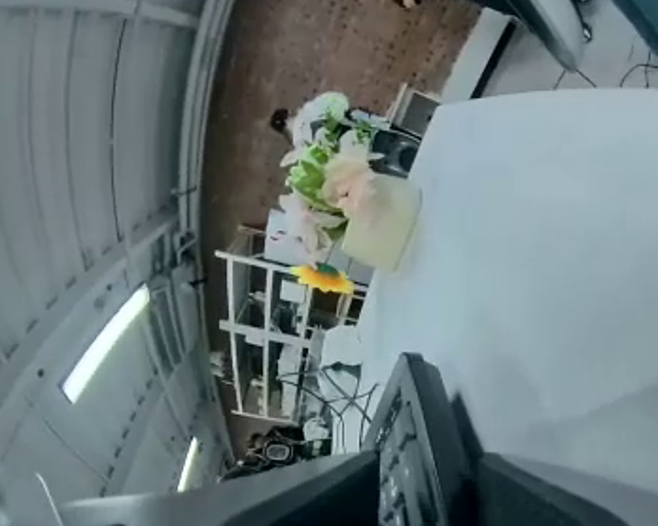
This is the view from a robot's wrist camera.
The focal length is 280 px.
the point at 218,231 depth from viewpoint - 3.7 m
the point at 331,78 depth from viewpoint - 2.7 m
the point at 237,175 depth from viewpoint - 3.3 m
